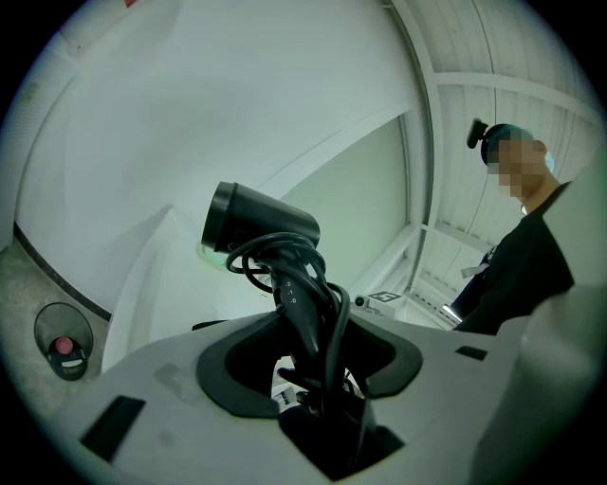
Is the spot at pixel x=391, y=243 less than 100 centimeters from the camera? (yes/no)
no
Calculate the distance from the spot at pixel x=357, y=263 to the spot at pixel x=365, y=252. Tell me briefly.
That's roughly 17 centimeters.
Determine whether the spot at pixel x=394, y=220 is positioned at a distance of less than 400 centimeters from the camera. (yes/no)
yes
